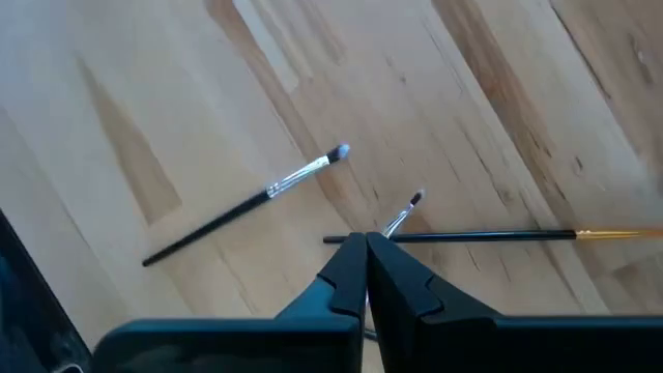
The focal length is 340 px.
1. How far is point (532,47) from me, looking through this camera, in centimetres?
16.0 cm
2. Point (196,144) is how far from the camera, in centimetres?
20.3 cm
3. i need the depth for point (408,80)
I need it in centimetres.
17.4 cm
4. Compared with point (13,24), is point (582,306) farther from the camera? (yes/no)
No
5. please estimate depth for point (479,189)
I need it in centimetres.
17.4 cm
